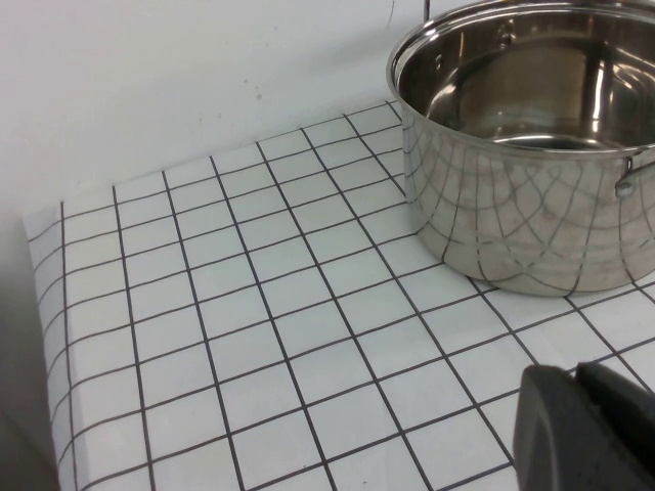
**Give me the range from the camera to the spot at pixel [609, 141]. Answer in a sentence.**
Seen from the camera, the spot at pixel [609, 141] lies at a depth of 53.4 centimetres.

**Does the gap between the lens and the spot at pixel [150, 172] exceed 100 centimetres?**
No

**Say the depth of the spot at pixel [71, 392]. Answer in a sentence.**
The spot at pixel [71, 392] sits 41.7 centimetres from the camera.

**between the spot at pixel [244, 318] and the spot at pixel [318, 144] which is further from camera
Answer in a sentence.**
Seen from the camera, of the spot at pixel [244, 318] and the spot at pixel [318, 144] the further one is the spot at pixel [318, 144].

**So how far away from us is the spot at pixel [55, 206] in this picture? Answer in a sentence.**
Along the camera's viewing axis, the spot at pixel [55, 206] is 57.6 centimetres out.

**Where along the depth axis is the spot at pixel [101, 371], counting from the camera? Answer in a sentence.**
The camera's distance to the spot at pixel [101, 371] comes out to 42.3 centimetres.

